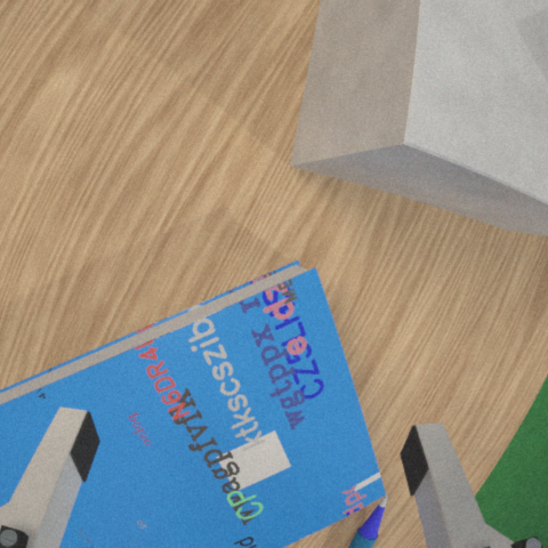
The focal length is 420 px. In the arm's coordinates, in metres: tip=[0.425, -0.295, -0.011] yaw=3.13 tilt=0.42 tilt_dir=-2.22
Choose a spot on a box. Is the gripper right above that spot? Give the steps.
Box: pixel (480, 111)
Where the gripper would land: (213, 355)
Gap right in the picture ≈ 0.068 m
Gap up in the picture ≈ 0.100 m
Picture right, in the arm's axes = (cos(yaw), sin(yaw)) = (cos(3.13), sin(3.13)) = (-1.000, 0.012)
Picture up, in the arm's axes = (-sin(yaw), cos(yaw)) = (-0.012, -1.000)
Move = gap right * picture right + gap up * picture up = 0.068 * (-1.000, 0.012) + 0.100 * (-0.012, -1.000) = (-0.069, -0.099) m
New position = tip + move = (0.425, -0.295) + (-0.069, -0.099) = (0.356, -0.394) m
Length of the move = sqrt((-0.069)^2 + (-0.099)^2) = 0.121 m
Lined up (within 0.02 m)? 0.121 >= 0.02, so no
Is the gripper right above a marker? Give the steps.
Marker: pixel (369, 528)
Where the gripper would land: (213, 355)
Gap right in the picture ≈ 0.110 m
Gap up in the picture ≈ -0.144 m
Picture right, in the arm's axes = (cos(yaw), sin(yaw)) = (cos(3.13), sin(3.13)) = (-1.000, 0.012)
Picture up, in the arm's axes = (-sin(yaw), cos(yaw)) = (-0.012, -1.000)
Move = gap right * picture right + gap up * picture up = 0.110 * (-1.000, 0.012) + (-0.144) * (-0.012, -1.000) = (-0.108, 0.145) m
New position = tip + move = (0.425, -0.295) + (-0.108, 0.145) = (0.317, -0.150) m
Length of the move = sqrt((-0.108)^2 + 0.145^2) = 0.181 m
Lined up (within 0.02 m)? 0.181 >= 0.02, so no
